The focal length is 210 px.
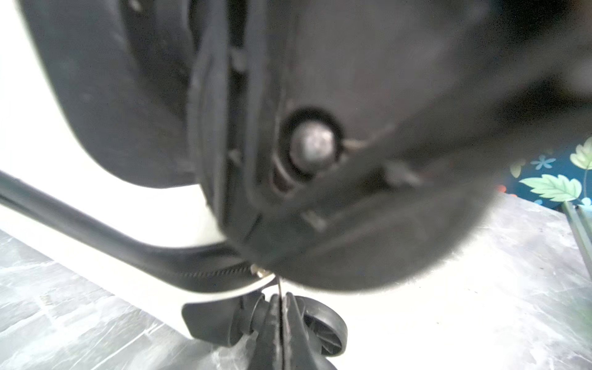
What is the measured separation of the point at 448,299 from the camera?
0.220 meters

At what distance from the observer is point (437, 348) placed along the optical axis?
0.182 meters

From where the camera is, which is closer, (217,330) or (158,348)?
(217,330)

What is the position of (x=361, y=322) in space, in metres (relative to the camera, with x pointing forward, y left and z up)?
(0.194, -0.072, -0.119)

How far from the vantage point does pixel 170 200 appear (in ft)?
0.254

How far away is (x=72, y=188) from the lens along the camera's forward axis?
78mm

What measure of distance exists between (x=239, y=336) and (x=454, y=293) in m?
0.233

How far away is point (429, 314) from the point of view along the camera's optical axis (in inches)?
8.11

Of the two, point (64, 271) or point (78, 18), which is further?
point (64, 271)

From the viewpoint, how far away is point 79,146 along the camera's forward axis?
0.069m

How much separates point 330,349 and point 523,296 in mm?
244

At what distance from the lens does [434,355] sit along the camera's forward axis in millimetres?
178

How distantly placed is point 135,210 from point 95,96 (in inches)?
1.53

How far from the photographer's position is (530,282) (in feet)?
0.810

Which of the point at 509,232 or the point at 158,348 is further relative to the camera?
the point at 509,232

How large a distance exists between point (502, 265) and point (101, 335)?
1.445 feet

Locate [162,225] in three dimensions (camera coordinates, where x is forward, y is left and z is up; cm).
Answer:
(8.2, 4.8, -1.4)
